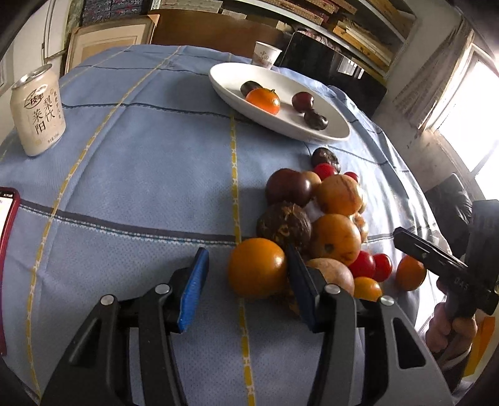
1. Set the gripper width for the small orange fruit at 257,264: how wide is it in centimetres? Round it.
About 3cm.
2. In terms of depth, which comes first from the camera: the paper cup or the small orange fruit at 257,264?
The small orange fruit.
